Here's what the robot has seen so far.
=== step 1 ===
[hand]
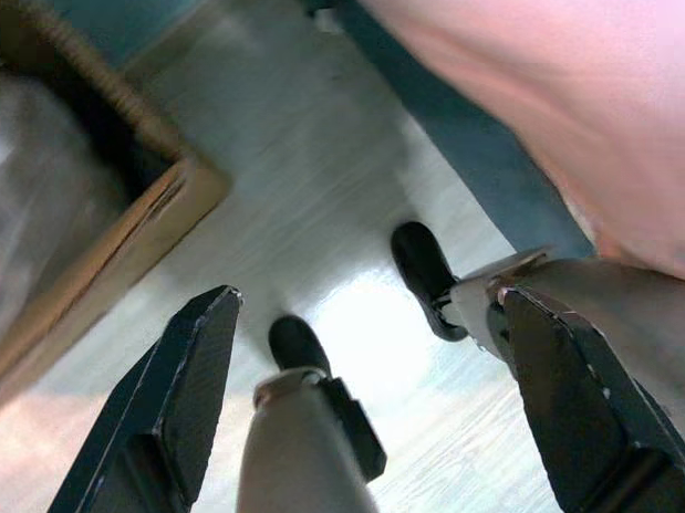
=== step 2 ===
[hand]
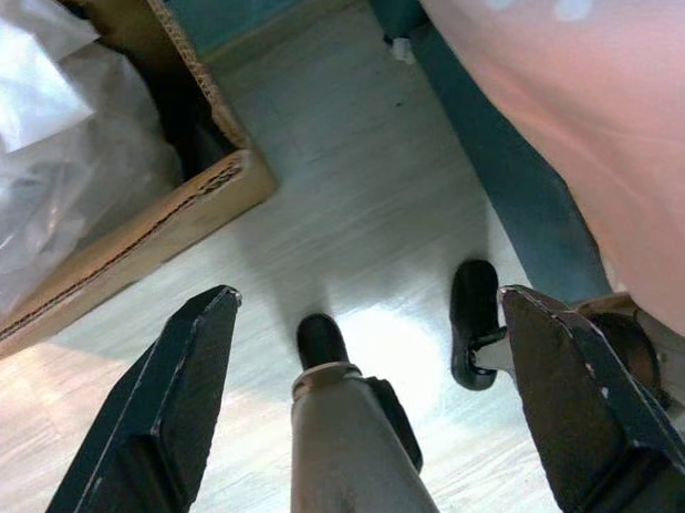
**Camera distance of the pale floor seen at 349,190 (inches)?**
The depth is 26.1 inches.

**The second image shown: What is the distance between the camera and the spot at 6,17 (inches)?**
Its depth is about 9.1 inches.

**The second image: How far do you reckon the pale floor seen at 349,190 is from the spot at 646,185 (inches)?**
About 19.0 inches, straight-line.

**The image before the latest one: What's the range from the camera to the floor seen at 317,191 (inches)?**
It's 25.8 inches away.

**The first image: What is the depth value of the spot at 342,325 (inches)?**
About 26.4 inches.

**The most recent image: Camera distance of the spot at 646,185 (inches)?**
I'd estimate 8.1 inches.

